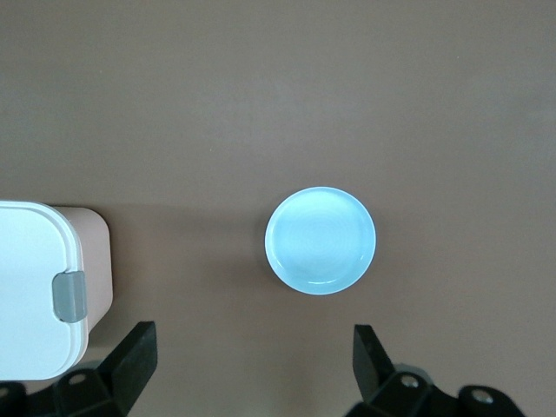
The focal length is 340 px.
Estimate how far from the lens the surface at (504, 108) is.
54.7 cm
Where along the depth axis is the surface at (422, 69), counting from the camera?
53.7 cm
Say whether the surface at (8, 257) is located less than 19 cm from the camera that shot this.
no
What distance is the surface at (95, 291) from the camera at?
49.1 cm
